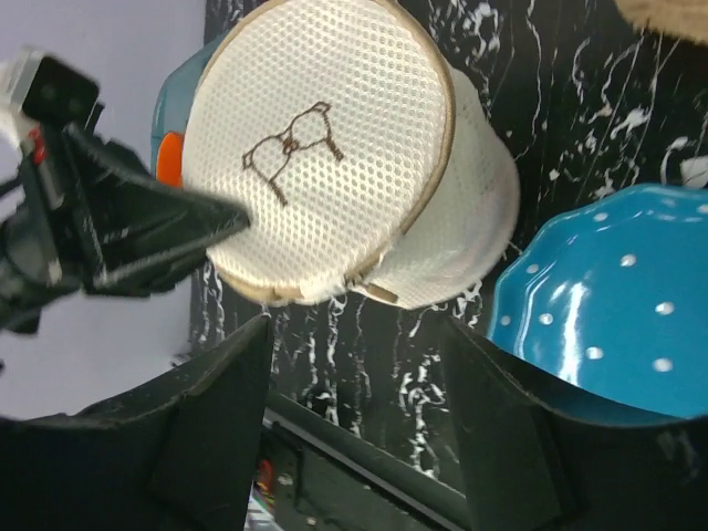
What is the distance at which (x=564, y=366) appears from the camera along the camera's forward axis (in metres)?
0.284

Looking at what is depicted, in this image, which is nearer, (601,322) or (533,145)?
(601,322)

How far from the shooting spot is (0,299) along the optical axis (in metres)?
0.253

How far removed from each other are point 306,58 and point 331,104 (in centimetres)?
3.0

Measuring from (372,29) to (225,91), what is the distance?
0.292ft

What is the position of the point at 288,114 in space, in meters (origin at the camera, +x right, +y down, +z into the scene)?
(-0.037, -0.081, 0.226)

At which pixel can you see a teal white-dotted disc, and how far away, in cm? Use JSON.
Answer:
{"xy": [607, 299], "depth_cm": 26.5}

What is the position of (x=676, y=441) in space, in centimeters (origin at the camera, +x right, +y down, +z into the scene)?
(3.1, 1.7, 4.2)

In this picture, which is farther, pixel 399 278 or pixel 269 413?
pixel 269 413

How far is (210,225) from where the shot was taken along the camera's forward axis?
0.234 m

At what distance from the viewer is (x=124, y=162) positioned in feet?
0.855

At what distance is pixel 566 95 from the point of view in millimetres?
292

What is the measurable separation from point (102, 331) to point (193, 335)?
14.7 cm

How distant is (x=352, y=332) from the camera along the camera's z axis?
1.466ft

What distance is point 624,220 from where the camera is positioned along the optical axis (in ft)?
0.837

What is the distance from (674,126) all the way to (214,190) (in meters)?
0.267

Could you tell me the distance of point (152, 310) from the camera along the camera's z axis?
770mm

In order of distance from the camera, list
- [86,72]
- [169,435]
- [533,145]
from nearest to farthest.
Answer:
[169,435]
[533,145]
[86,72]
